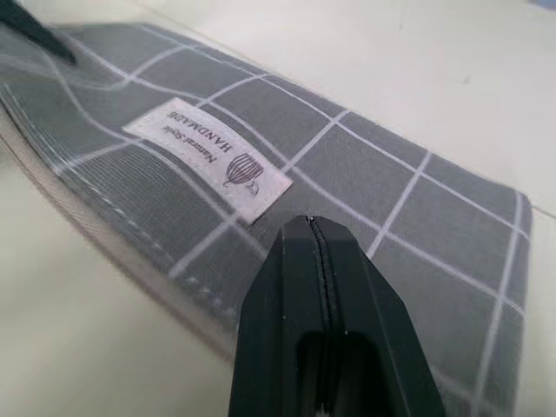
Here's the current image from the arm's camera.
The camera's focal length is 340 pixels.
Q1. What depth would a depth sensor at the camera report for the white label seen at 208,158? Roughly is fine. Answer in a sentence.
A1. It's about 11 cm away.

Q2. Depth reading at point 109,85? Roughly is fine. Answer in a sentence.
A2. The depth is 14 cm.

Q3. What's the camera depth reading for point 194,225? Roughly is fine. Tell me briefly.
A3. Around 10 cm.

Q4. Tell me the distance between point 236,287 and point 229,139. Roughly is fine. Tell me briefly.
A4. Around 6 cm, point to point.

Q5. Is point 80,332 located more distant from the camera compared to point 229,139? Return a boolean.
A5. False

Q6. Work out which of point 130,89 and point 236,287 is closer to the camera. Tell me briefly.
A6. Point 236,287, I think.

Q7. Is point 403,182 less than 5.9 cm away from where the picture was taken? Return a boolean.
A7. False

